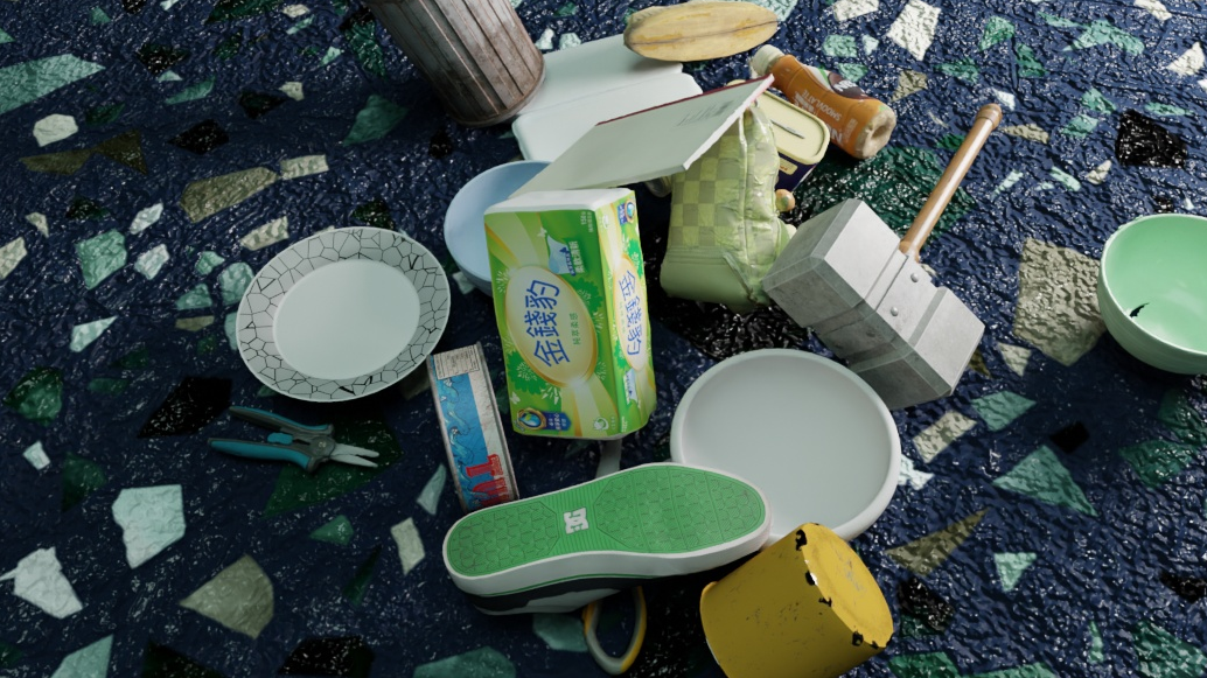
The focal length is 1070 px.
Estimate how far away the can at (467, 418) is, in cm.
84.8
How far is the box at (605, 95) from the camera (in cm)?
114.7
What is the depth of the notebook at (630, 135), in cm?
92.6
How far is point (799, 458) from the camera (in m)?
0.818
